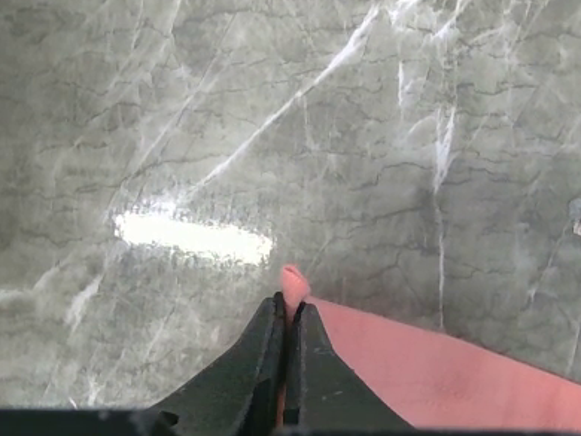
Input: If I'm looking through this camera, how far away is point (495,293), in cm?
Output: ~21.2 centimetres
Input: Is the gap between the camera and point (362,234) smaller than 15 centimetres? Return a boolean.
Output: False
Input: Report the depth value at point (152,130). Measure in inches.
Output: ~8.6 inches
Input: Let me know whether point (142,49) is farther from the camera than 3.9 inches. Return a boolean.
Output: True
